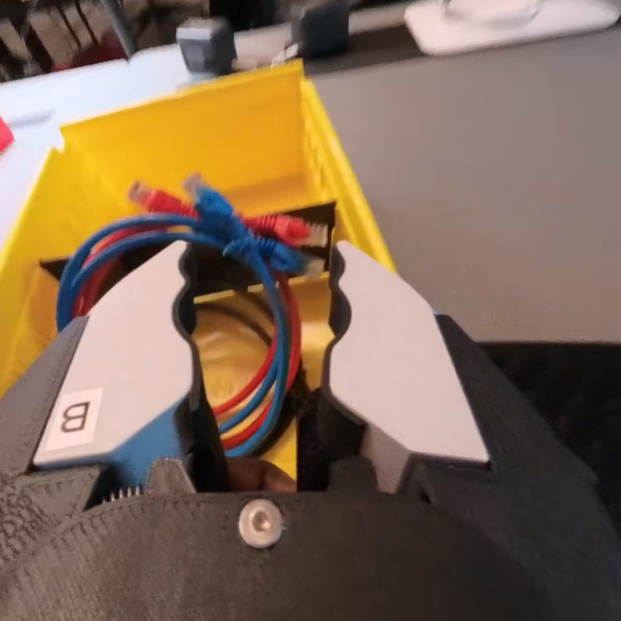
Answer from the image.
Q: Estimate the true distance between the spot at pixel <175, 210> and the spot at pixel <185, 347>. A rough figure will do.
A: 13 centimeters.
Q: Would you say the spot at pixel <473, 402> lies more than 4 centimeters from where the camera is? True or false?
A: True.
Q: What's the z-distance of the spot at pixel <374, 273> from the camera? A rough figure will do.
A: 11 centimeters.
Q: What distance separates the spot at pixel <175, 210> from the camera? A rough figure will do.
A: 18 centimeters.
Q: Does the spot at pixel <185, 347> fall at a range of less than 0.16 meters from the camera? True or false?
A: True.
